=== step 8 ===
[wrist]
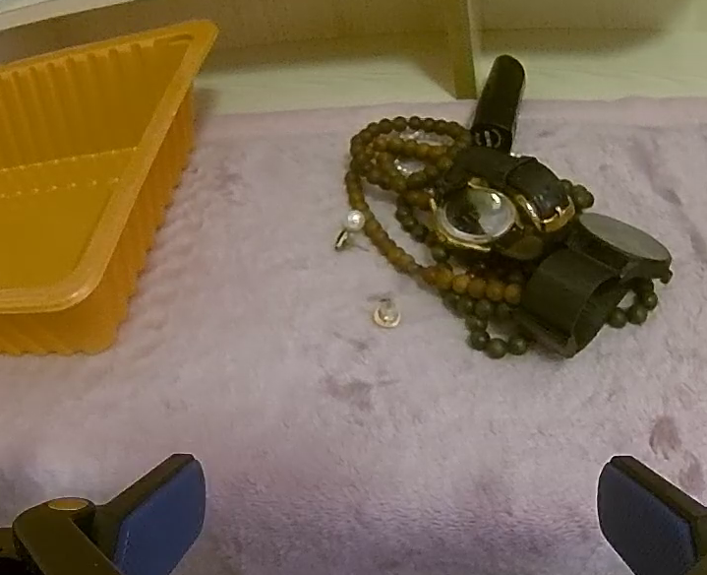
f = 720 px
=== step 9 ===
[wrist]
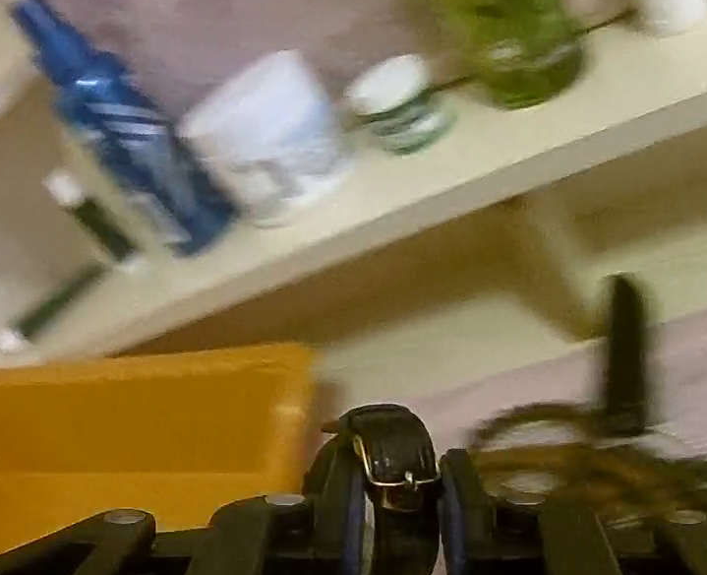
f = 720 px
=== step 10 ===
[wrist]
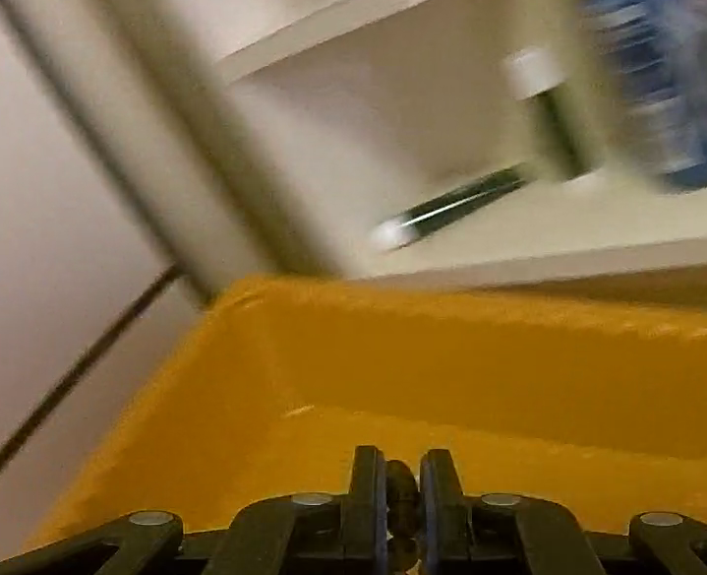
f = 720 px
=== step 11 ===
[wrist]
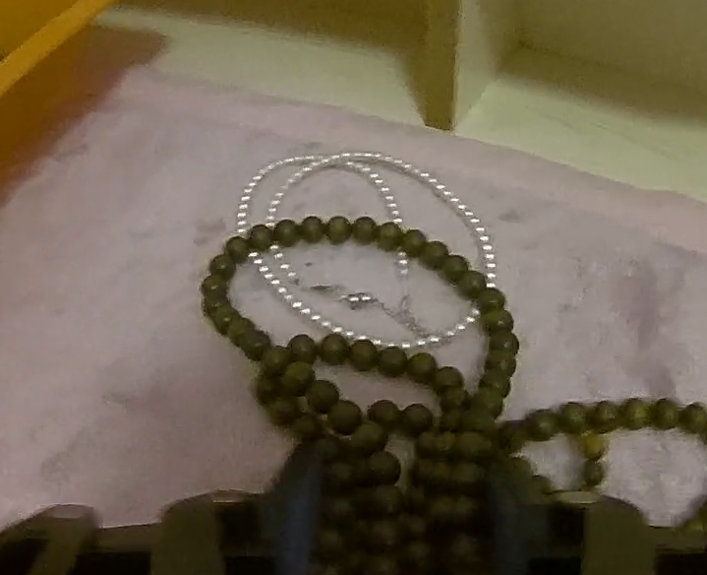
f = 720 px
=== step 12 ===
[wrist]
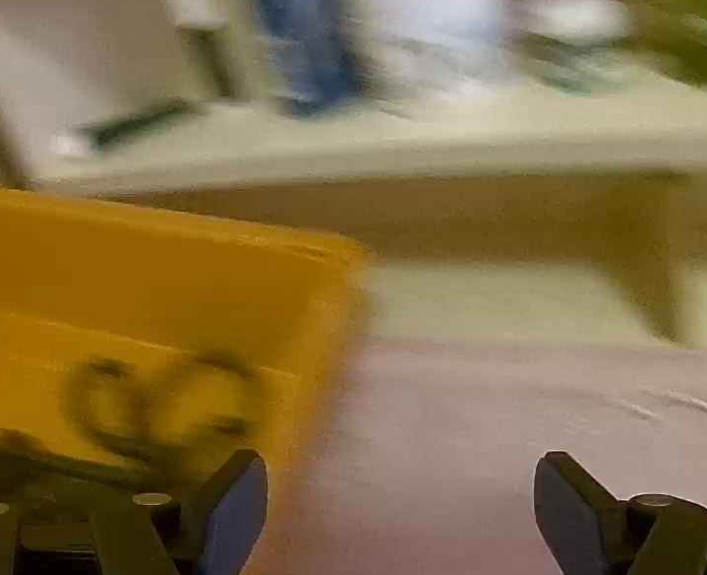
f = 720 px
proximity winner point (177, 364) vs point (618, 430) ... Point (618, 430).
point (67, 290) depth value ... 15 inches.
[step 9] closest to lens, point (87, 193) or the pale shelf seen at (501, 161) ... The pale shelf seen at (501, 161).
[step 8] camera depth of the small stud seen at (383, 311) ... 12 inches.
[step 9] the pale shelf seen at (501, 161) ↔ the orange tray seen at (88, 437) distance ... 10 inches.
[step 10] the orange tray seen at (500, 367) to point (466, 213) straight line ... 4 inches.
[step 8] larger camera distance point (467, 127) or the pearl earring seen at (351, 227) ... Point (467, 127).
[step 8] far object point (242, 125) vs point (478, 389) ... Point (242, 125).
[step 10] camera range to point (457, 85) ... 15 inches.
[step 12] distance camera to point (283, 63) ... 13 inches.
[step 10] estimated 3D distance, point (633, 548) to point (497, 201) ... 12 inches.
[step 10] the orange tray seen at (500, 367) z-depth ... 12 inches.
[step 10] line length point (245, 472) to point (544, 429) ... 6 inches.
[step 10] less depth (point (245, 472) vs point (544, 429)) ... Point (544, 429).
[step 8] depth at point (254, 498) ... 10 inches.
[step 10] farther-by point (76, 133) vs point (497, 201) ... 5 inches.
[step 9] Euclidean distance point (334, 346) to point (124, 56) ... 8 inches.
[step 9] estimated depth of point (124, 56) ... 13 inches.
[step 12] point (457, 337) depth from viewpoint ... 13 inches.
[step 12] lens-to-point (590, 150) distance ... 10 inches.
